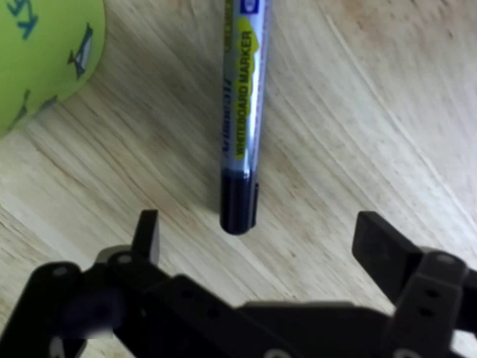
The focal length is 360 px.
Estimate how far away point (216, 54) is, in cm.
16.5
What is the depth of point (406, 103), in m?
0.163
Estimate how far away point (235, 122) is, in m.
0.160
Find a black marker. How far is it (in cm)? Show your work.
Location: (245, 125)
Edges: (223, 116), (261, 118)
Size in pixels = sqrt((261 - 223)^2 + (118 - 116)^2) = 38 px
Real size ≈ 1.7 cm
Depth = focal length * real size / size in pixels = 360 * 1.7 / 38 = 16.1 cm
